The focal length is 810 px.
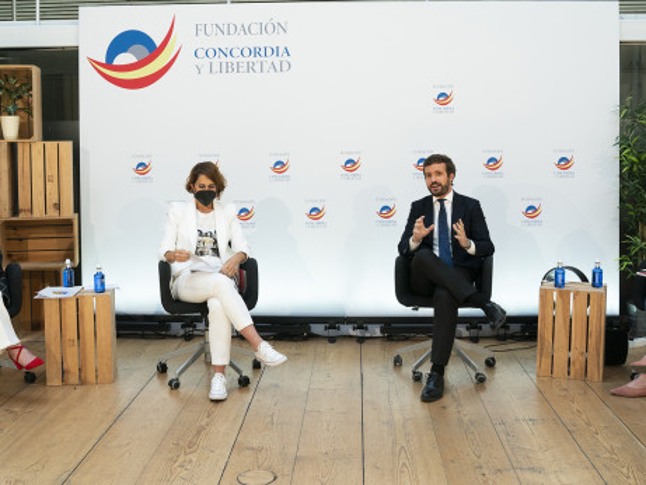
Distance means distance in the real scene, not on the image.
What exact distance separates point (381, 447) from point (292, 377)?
1340mm

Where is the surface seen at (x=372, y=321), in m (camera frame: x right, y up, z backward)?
(0.36, -0.58, -5.92)

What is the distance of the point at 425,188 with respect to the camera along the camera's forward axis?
228 inches

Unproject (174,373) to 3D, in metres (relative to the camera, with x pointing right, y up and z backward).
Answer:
(-0.88, -0.78, -4.80)

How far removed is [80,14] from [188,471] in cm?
398

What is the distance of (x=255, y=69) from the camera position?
5.85 m

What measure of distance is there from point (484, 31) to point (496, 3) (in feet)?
0.70

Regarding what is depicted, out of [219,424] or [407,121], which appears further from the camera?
[407,121]

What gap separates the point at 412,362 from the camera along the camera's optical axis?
511cm

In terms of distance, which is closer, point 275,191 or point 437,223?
point 437,223

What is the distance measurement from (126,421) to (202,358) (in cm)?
135

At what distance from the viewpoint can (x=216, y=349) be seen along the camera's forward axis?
14.4 feet

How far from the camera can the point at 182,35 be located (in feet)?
19.3

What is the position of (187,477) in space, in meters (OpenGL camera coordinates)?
(-0.53, -0.91, -3.14)

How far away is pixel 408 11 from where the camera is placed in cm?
577

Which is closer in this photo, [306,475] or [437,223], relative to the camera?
[306,475]

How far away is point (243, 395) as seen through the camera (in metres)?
4.33

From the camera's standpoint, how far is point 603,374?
472 cm

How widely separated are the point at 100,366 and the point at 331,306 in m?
1.88

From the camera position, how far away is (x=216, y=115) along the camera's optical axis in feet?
19.4

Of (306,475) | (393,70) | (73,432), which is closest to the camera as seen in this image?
(306,475)

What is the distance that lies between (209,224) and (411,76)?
195cm

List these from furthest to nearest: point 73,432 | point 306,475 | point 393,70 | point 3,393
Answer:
point 393,70
point 3,393
point 73,432
point 306,475
